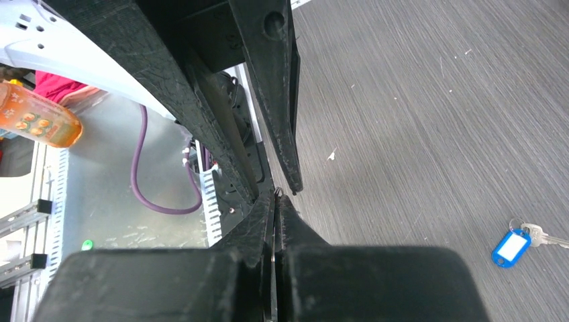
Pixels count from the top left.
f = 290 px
Input: What's the camera's distance to the blue tag located at (510, 249)? Use m. Number only.
Output: 0.319
Input: What would the blue tag located at (510, 249) measure tip to tip? Use m. Number only.
Output: 0.048
Input: Determine the distance from the blue tag located at (510, 249) to the orange bottle located at (34, 117). Use m. Number only.
Output: 0.811
